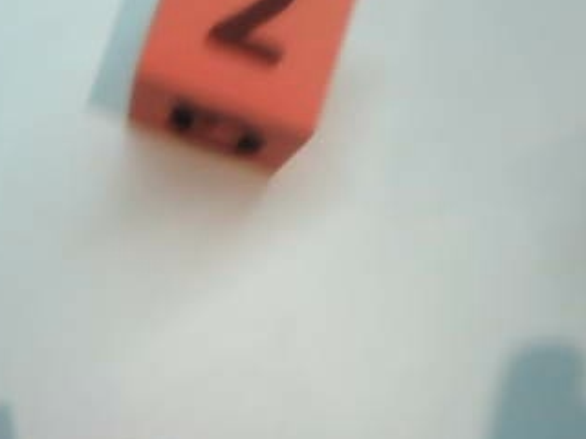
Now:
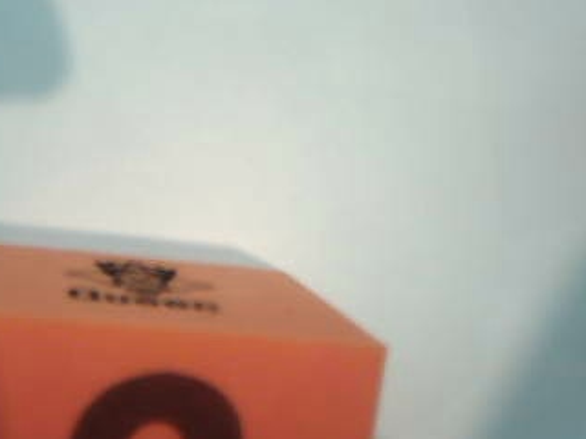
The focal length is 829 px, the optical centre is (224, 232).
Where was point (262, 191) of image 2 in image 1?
[431, 306]
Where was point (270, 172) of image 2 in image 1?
[433, 296]
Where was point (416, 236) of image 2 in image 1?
[517, 316]
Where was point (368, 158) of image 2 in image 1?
[481, 279]
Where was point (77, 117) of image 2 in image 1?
[332, 286]
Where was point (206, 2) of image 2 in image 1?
[382, 217]
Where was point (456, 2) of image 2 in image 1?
[505, 192]
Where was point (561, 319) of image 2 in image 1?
out of view
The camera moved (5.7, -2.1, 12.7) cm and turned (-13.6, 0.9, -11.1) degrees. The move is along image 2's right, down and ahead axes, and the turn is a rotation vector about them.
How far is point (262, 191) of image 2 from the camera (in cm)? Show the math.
In image 1: (431, 306)
Lens distortion: small
Corrected for the turn = (431, 306) rotated by (13.6, -0.9, 11.1) degrees = (419, 147)
Disparity in x = 419 - 262 = 157 px
Pixels from centre = 419 - 224 = 195 px
Depth = (focal length * move right - pixels from centre * move ahead) / disparity = (829 * 5.7 - 195 * 12.7) / 157 = (4725.3 - 2476.5) / 157 = 2248.8 / 157 = 14.3 cm
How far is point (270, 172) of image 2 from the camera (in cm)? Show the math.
In image 1: (433, 296)
Lens distortion: small
Corrected for the turn = (433, 296) rotated by (13.6, -0.9, 11.1) degrees = (423, 137)
Disparity in x = 423 - 270 = 153 px
Pixels from centre = 423 - 224 = 199 px
Depth = (focal length * move right - pixels from centre * move ahead) / disparity = (829 * 5.7 - 199 * 12.7) / 153 = (4725.3 - 2527.3) / 153 = 2198 / 153 = 14.4 cm
